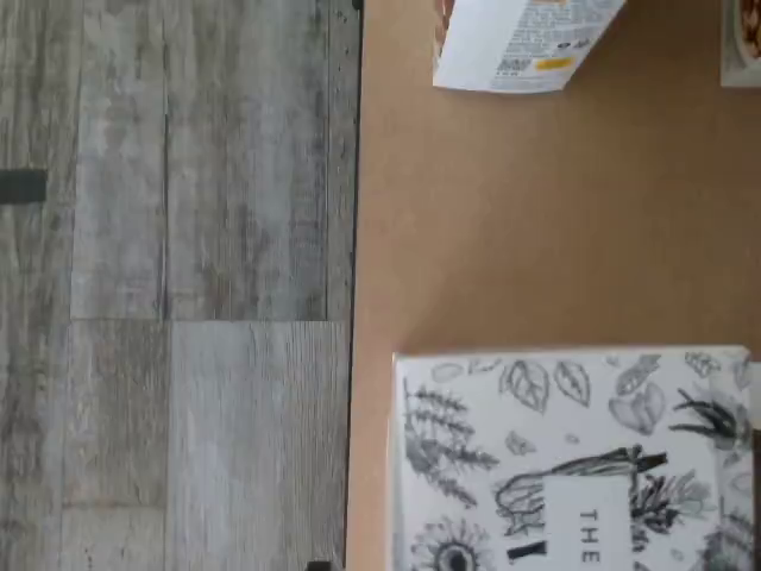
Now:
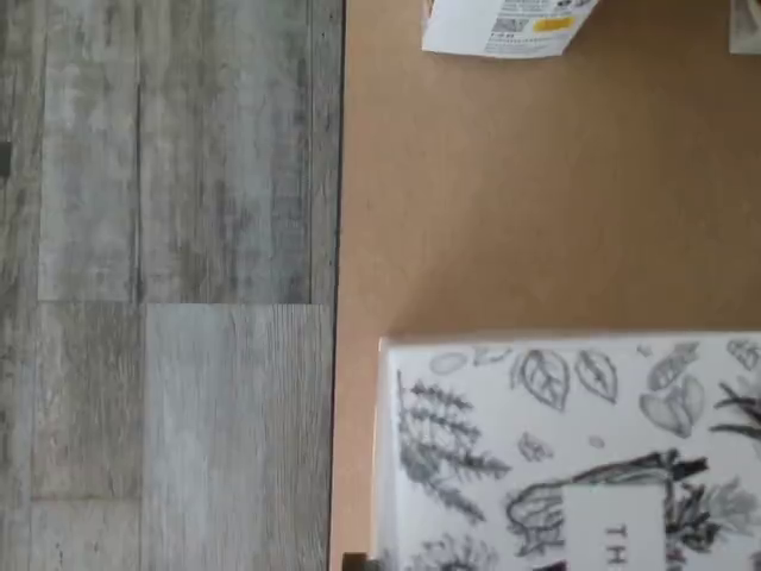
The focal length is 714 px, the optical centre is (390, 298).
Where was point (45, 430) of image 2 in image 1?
[76, 440]
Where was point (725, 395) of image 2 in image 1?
[682, 399]
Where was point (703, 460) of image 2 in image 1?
[663, 455]
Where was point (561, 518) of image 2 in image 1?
[542, 503]
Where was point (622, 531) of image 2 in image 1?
[594, 514]
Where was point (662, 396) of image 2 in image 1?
[628, 400]
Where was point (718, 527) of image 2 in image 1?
[677, 512]
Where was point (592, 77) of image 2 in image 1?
[591, 110]
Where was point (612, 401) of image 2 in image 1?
[586, 404]
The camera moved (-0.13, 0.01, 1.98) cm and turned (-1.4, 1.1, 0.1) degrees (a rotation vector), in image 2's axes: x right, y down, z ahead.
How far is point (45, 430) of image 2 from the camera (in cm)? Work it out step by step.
Same point in image 1: (76, 440)
Lens distortion: small
With the camera's turn undone = (76, 440) rotated by (1.4, -1.1, -0.1) degrees = (61, 424)
Parallax in x = 61 − 45 = 16 px
Pixels from centre = 61 − 390 = -329 px
Depth = (focal length × move right − pixels from centre × move ahead) / parallax = (714 × (-0.13) − (-329) × 1.98) / 16 = (-92.82 − (-651.42)) / 16 = 558.6 / 16 = 34.9 cm
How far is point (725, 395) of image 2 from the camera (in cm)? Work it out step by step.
Same point in image 1: (682, 399)
Lens distortion: small
With the camera's turn undone = (682, 399) rotated by (1.4, -1.1, -0.1) degrees = (665, 380)
Parallax in x = 665 − 725 = -60 px
Pixels from centre = 665 − 390 = 275 px
Depth = (focal length × move right − pixels from centre × move ahead) / parallax = (714 × (-0.13) − 275 × 1.98) / (-60) = (-92.82 − 544.5) / (-60) = -637.32 / (-60) = 10.6 cm
